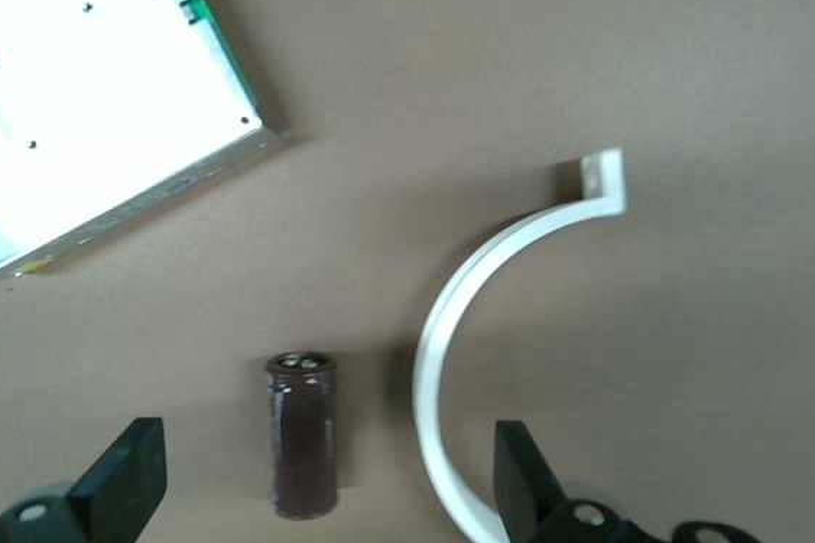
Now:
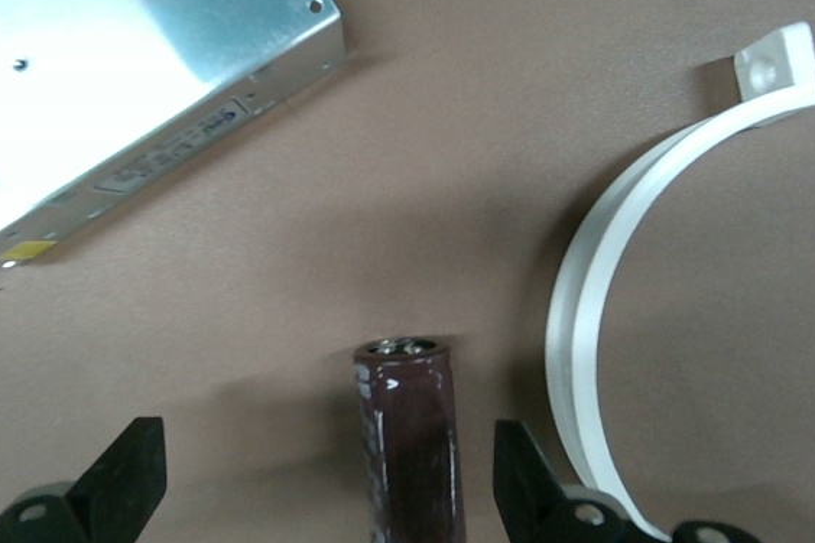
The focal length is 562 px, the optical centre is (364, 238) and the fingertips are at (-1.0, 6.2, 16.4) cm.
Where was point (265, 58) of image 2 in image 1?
[208, 154]
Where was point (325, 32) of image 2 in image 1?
[253, 136]
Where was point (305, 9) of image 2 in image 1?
[238, 121]
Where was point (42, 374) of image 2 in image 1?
[39, 355]
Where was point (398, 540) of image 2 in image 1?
[286, 499]
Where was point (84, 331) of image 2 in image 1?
[72, 326]
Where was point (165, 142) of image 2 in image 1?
[136, 202]
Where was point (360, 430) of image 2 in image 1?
[267, 416]
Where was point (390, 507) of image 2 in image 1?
[282, 476]
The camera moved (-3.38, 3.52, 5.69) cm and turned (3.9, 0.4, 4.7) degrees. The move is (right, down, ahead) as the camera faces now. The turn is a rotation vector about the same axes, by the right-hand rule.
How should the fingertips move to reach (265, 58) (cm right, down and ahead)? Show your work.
Match in image 1: (208, 154)
Lens distortion: small
Without the rotation = (208, 154) rotated by (-3.9, -0.4, -4.7) degrees = (200, 206)
Shift in y = 206 - 58 = 148 px
Pixels from centre = 206 - 238 = -32 px
Depth = (focal length * move down - pixels from centre * move ahead) / shift = (562 * 3.52 - (-32) * 5.69) / 148 = (1978.24 - (-182.08)) / 148 = 2160.32 / 148 = 14.6 cm
Right of the camera = (x - centre x) * depth / focal length = (265 - 364) * 14.6 / 562 = -2.6 cm
Down from the camera = (y - centre y) * depth / focal length = (58 - 238) * 14.6 / 562 = -4.7 cm
From the fingertips = (right, down, depth) - fingertips = (-2.6, -4.7, 14.6) - (-1.0, 6.2, 16.4) = (-1.6, -10.9, -1.8) cm
Between the fingers? no
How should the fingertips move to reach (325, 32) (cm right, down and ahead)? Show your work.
Match in image 1: (253, 136)
Lens distortion: small
Without the rotation = (253, 136) rotated by (-3.9, -0.4, -4.7) degrees = (244, 184)
Shift in y = 184 - 32 = 152 px
Pixels from centre = 184 - 238 = -54 px
Depth = (focal length * move down - pixels from centre * move ahead) / shift = (562 * 3.52 - (-54) * 5.69) / 152 = (1978.24 - (-307.26)) / 152 = 2285.5 / 152 = 15.0 cm
Right of the camera = (x - centre x) * depth / focal length = (325 - 364) * 15.0 / 562 = -1.0 cm
Down from the camera = (y - centre y) * depth / focal length = (32 - 238) * 15.0 / 562 = -5.5 cm
From the fingertips = (right, down, depth) - fingertips = (-1.0, -5.5, 15.0) - (-1.0, 6.2, 16.4) = (0.0, -11.7, -1.4) cm
Between the fingers? no
